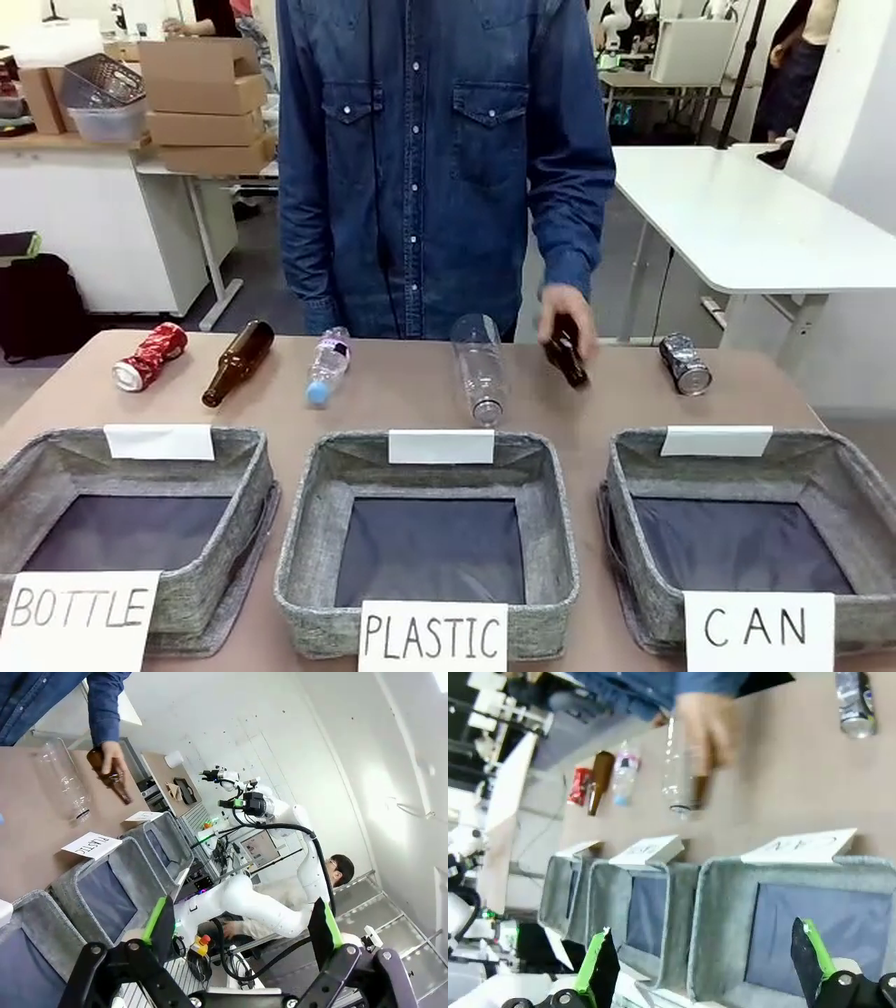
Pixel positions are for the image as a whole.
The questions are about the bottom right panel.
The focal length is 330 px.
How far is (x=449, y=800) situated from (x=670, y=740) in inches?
210.19

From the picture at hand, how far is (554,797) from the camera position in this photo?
2485 mm

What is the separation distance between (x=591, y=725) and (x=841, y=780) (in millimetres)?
3267

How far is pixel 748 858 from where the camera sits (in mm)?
409

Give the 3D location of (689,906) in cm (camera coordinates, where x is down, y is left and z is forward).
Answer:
(11.0, -2.9, 54.5)

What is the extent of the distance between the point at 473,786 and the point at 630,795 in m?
5.234

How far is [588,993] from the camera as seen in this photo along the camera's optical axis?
4.13 inches

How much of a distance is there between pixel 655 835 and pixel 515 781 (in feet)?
5.315

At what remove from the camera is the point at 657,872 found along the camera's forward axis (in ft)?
2.220

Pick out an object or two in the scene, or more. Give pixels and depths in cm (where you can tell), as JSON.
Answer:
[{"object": "dark can", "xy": [852, 698], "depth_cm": 39.2}, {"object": "red can", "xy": [578, 786], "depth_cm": 105.5}, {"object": "CAN basket", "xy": [895, 883]}]

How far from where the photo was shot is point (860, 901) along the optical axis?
375 millimetres

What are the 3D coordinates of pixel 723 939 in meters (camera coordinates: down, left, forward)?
(0.155, -0.079, 0.494)

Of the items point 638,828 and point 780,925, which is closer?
point 780,925

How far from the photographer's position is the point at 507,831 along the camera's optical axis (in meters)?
1.953

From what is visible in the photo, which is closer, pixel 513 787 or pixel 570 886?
pixel 570 886

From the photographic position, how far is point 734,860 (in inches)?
17.19

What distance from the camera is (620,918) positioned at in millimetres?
743

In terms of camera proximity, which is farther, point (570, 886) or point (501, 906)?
point (501, 906)
